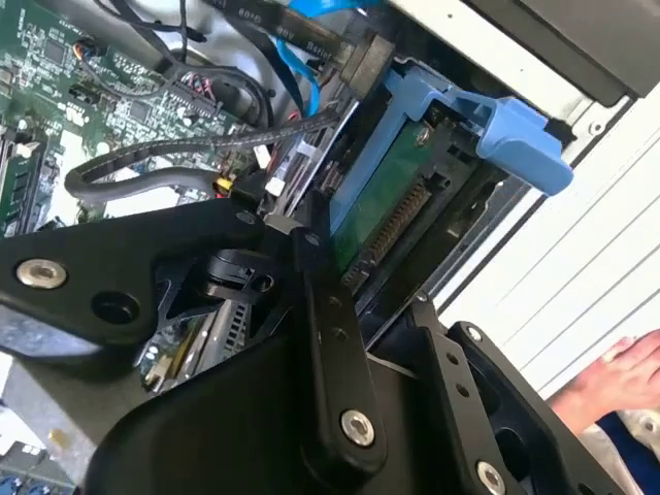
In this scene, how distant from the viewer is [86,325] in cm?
6.2

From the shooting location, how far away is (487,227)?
16.6 centimetres

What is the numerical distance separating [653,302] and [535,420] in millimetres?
377

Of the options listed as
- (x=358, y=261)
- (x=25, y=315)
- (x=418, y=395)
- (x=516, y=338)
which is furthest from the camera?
(x=516, y=338)

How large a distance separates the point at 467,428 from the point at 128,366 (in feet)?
0.206

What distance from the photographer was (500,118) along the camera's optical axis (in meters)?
0.089

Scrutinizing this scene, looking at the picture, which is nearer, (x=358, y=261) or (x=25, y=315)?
(x=25, y=315)

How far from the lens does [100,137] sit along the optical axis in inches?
11.27

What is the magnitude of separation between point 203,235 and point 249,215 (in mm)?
19

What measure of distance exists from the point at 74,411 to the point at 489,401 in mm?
93

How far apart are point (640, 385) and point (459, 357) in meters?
0.611

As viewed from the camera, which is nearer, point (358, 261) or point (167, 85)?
point (358, 261)

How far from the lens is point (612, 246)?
1.122 ft

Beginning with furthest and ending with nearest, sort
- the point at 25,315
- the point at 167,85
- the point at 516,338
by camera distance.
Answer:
the point at 516,338, the point at 167,85, the point at 25,315

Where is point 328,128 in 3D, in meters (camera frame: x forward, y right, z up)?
(0.189, 0.000, 0.054)

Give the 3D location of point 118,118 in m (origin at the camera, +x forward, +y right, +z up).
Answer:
(0.280, -0.145, 0.088)

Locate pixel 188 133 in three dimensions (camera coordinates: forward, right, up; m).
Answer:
(0.284, -0.098, 0.078)

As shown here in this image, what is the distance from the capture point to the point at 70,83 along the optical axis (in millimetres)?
270

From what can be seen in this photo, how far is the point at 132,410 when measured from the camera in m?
0.060

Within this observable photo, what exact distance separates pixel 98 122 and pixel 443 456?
30.2 cm

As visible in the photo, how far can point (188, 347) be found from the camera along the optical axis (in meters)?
0.363

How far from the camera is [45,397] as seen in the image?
61mm

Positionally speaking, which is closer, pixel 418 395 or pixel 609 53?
pixel 418 395
